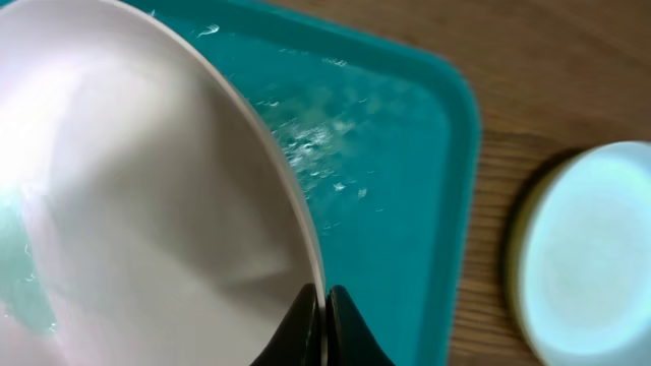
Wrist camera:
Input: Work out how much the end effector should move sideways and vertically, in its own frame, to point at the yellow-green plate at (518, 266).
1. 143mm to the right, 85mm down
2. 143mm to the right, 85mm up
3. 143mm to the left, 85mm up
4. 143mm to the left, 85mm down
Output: 1
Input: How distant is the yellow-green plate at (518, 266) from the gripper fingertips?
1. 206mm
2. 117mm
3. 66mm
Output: 1
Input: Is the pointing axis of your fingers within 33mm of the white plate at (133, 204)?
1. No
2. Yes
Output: 1
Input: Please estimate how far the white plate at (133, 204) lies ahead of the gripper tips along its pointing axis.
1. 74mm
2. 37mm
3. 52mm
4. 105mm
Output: 2
